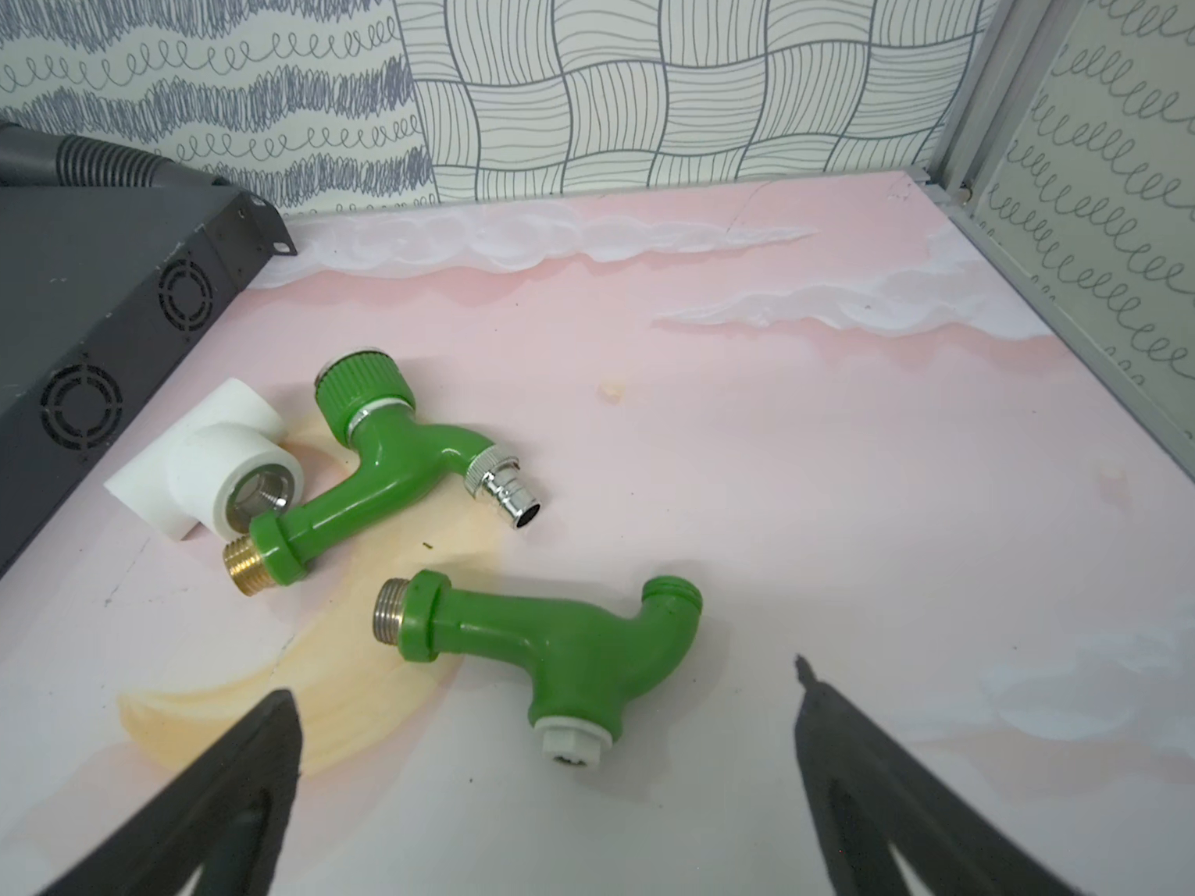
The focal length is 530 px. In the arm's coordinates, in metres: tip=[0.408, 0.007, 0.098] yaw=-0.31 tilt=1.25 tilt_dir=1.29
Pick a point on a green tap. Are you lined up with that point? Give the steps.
Green tap: at (594, 656)
Going straight down, the gripper lands at: (565, 816)
Offset right in the picture ≈ 0.011 m
Offset up in the picture ≈ 0.033 m
Picture right, in the arm's axes = (cos(yaw), sin(yaw)) = (cos(-0.31), sin(-0.31)) = (0.952, -0.305)
Picture up, in the arm's axes = (-sin(yaw), cos(yaw)) = (0.305, 0.952)
Move = offset right × picture right + offset up × picture up = 0.011 × (0.952, -0.305) + 0.033 × (0.305, 0.952) = (0.021, 0.028) m
Target = tip + move = (0.408, 0.007) + (0.021, 0.028) = (0.429, 0.035) m
Distance to move = √(0.021² + 0.028²) = 0.035 m
Lined up (within 0.02 m)? 0.035 ≥ 0.02, so no
